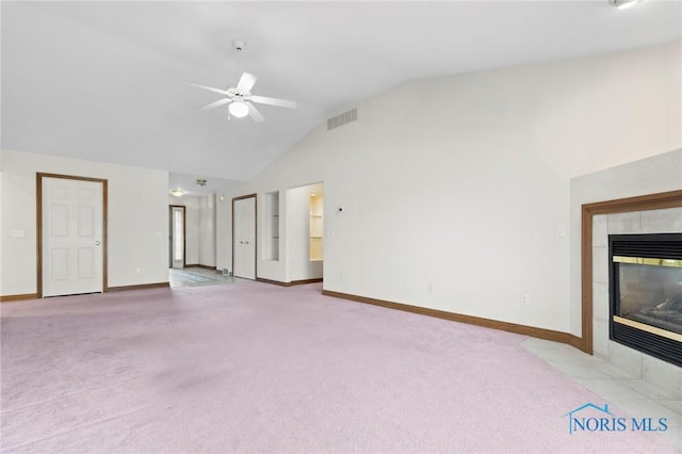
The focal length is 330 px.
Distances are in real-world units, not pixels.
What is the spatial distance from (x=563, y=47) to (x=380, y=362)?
337cm

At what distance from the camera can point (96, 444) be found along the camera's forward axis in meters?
1.64

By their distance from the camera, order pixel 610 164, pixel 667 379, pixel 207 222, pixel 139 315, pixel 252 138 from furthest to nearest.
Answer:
1. pixel 207 222
2. pixel 252 138
3. pixel 139 315
4. pixel 610 164
5. pixel 667 379

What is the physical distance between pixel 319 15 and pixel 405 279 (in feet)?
11.1

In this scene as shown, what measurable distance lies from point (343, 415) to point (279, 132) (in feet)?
17.6

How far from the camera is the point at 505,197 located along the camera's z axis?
3695mm

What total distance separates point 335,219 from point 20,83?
15.0ft

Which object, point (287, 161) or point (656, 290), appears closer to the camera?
point (656, 290)

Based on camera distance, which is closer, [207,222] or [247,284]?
[247,284]

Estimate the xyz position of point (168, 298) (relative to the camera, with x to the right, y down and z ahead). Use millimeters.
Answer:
(-2900, 1212, 5477)

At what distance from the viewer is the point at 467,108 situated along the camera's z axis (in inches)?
159

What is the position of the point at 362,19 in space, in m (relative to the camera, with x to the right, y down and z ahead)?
(0.20, -1.91, 2.99)

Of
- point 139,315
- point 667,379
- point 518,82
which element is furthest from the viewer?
point 139,315

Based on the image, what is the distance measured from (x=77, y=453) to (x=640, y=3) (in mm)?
4492

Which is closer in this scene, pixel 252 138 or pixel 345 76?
pixel 345 76

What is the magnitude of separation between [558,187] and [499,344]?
1.70m

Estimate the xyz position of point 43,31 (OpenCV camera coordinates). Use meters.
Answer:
(-3.12, -2.05, 3.40)

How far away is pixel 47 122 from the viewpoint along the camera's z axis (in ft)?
15.8

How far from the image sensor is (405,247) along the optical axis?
4676 millimetres

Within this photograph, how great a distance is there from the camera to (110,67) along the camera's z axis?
13.2 feet

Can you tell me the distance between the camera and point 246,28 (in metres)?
3.29

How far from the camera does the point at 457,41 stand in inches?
127

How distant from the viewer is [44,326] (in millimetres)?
3771
